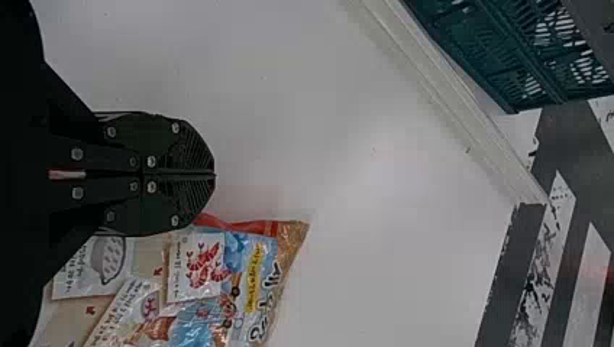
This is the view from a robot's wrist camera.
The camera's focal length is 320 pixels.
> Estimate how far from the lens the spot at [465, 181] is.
40.5 centimeters
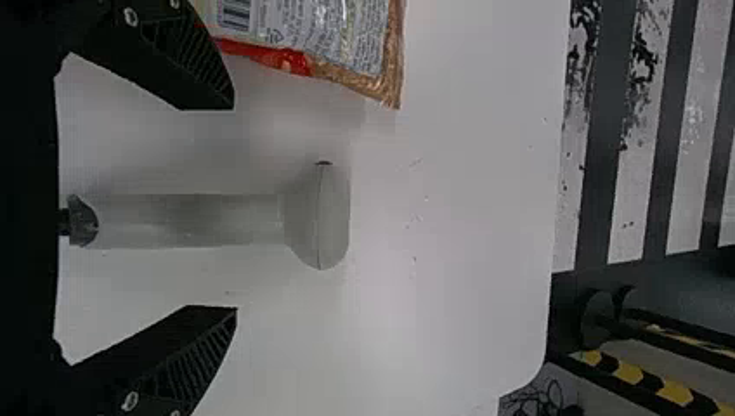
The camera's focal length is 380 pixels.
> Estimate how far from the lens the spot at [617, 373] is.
184.3 centimeters
